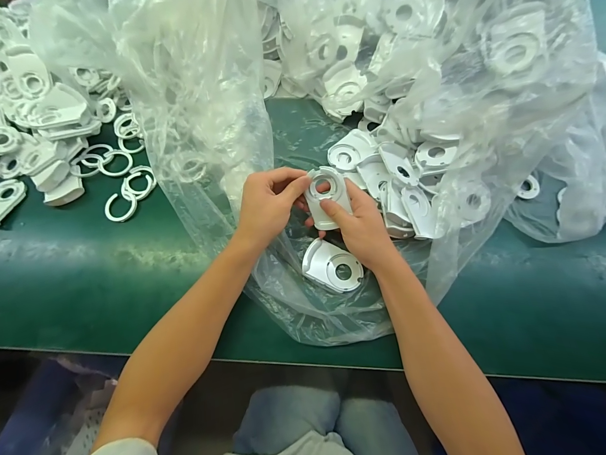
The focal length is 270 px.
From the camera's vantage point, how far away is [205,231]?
398 millimetres

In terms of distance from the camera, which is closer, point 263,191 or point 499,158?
point 263,191

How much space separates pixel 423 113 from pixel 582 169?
217 mm

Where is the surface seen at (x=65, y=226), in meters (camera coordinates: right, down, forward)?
(-0.384, -0.001, 0.443)

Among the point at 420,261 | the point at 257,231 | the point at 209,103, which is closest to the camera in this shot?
the point at 257,231

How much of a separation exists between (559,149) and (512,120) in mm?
81

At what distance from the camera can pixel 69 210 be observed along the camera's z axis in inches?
17.83

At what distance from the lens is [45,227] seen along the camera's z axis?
1.457 feet

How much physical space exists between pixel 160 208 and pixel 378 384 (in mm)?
466

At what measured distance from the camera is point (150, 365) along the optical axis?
0.29m

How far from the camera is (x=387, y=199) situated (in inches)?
15.47

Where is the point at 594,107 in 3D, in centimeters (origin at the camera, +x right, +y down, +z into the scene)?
(44.9, -18.5, 42.3)

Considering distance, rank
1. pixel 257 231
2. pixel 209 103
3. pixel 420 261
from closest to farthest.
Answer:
pixel 257 231
pixel 420 261
pixel 209 103

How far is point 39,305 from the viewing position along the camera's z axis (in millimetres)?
385

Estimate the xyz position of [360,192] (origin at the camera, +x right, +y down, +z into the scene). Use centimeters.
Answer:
(7.5, -4.5, 35.9)

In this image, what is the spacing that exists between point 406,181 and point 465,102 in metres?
0.13

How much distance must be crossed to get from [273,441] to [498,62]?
0.63 meters

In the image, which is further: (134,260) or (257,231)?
(134,260)

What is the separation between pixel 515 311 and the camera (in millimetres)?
368

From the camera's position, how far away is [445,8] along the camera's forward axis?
0.40 metres

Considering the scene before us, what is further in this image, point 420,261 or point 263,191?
point 420,261

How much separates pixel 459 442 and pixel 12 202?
2.345 ft

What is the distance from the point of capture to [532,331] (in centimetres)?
35.9
